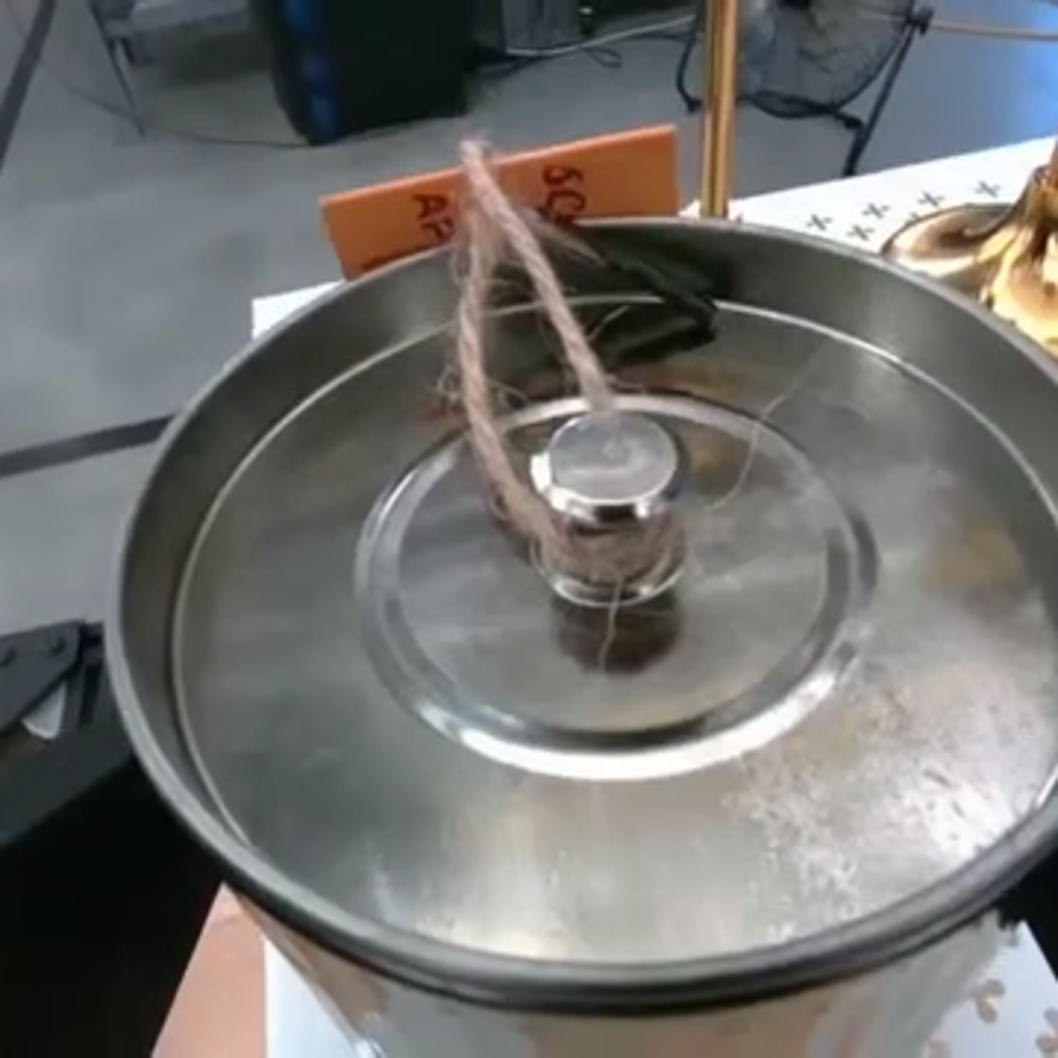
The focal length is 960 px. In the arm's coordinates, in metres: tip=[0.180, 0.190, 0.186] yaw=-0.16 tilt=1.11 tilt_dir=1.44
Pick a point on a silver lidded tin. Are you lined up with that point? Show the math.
Silver lidded tin: at (627, 615)
Where the gripper would land if it went straight down: (602, 705)
Offset right in the image ≈ 0.002 m
Offset up in the image ≈ -0.003 m
Image right, in the arm's axes = (cos(yaw), sin(yaw)) = (cos(-0.16), sin(-0.16)) = (0.987, -0.159)
Image up, in the arm's axes = (-sin(yaw), cos(yaw)) = (0.159, 0.987)
Move = offset right × image right + offset up × image up = 0.002 × (0.987, -0.159) + (-0.003) × (0.159, 0.987) = (0.001, -0.003) m
Goal = tip + move = (0.180, 0.190) + (0.001, -0.003) = (0.181, 0.187) m
Distance to move = √(0.001² + (-0.003)²) = 0.003 m
Lined up (within 0.02 m)? 0.003 < 0.02, so yes
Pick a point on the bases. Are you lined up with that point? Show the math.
Bases: at (1050, 280)
Where the gripper would land if it went straight down: (602, 705)
Offset right in the image ≈ 0.105 m
Offset up in the image ≈ 0.119 m
Image right, in the arm's axes = (cos(yaw), sin(yaw)) = (cos(-0.16), sin(-0.16)) = (0.987, -0.159)
Image up, in the arm's axes = (-sin(yaw), cos(yaw)) = (0.159, 0.987)
Move = offset right × image right + offset up × image up = 0.105 × (0.987, -0.159) + 0.119 × (0.159, 0.987) = (0.123, 0.101) m
Goal = tip + move = (0.180, 0.190) + (0.123, 0.101) = (0.303, 0.291) m
Distance to move = √(0.123² + 0.101²) = 0.159 m
Lined up (within 0.02 m)? 0.159 ≥ 0.02, so no
